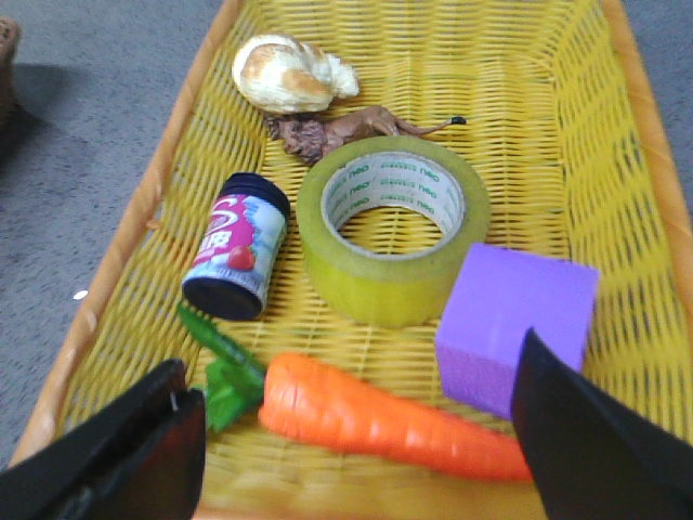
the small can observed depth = 300 millimeters
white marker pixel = No white marker in this image
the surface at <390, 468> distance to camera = 251 millimeters
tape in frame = Yes
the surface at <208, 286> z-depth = 290 millimeters
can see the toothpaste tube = No
